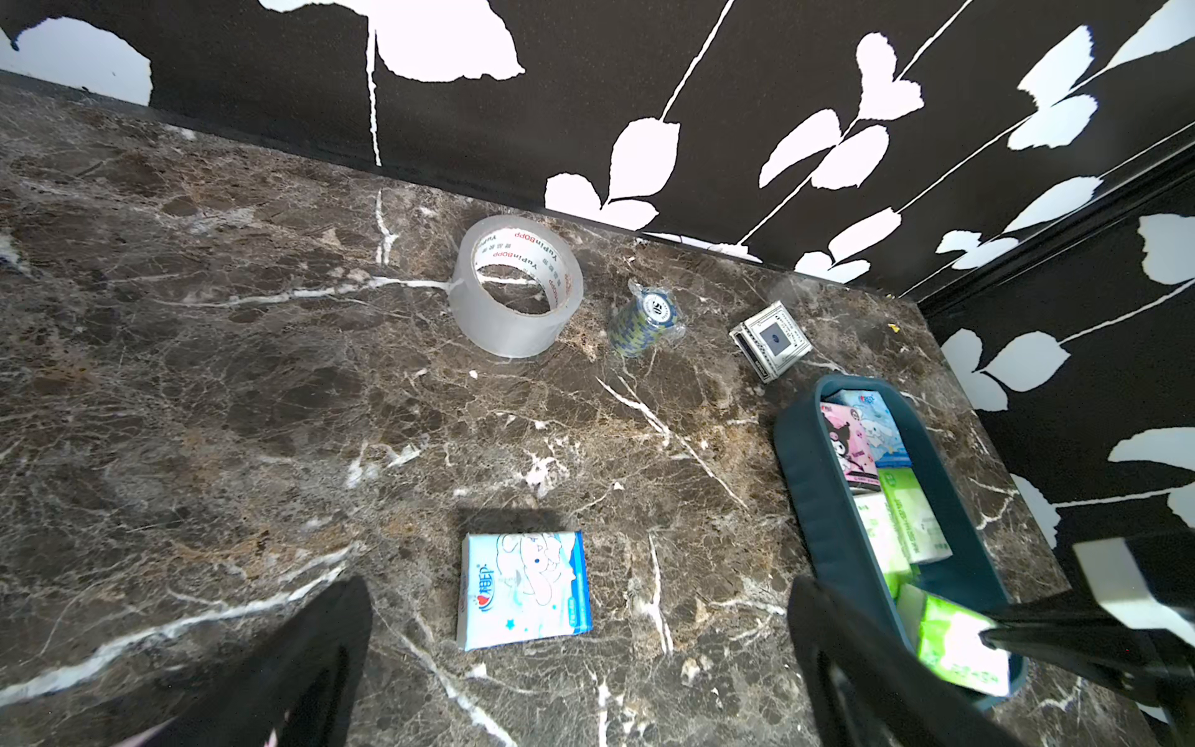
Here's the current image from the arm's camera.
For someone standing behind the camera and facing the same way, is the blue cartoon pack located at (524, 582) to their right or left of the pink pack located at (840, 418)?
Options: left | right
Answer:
left
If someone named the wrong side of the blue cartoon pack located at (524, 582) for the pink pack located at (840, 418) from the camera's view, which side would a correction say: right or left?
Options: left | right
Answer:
right
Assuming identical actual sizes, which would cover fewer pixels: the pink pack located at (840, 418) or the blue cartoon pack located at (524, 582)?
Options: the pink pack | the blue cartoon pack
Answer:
the pink pack
